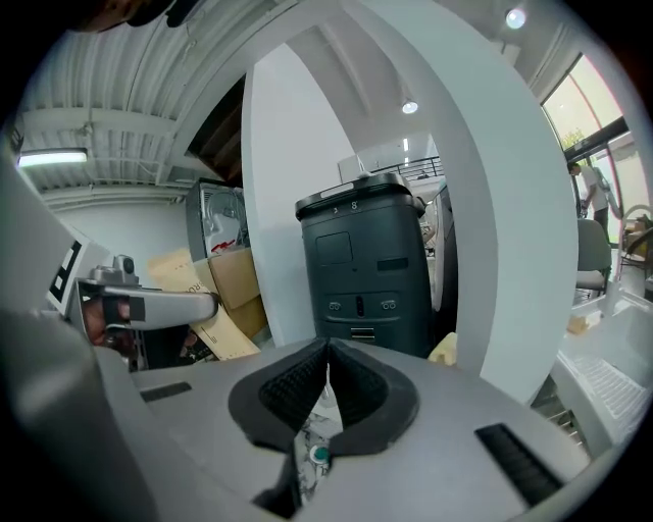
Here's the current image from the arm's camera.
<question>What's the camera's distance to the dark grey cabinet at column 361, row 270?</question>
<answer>Somewhere near 0.589m.</answer>
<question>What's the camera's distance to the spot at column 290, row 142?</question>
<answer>Somewhere near 0.952m.</answer>
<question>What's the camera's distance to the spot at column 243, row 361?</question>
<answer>Somewhere near 0.063m.</answer>
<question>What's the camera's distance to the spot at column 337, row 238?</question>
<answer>Somewhere near 0.613m.</answer>
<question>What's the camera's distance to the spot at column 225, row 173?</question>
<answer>Somewhere near 1.833m.</answer>
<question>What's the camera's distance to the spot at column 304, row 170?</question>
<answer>Somewhere near 1.088m.</answer>
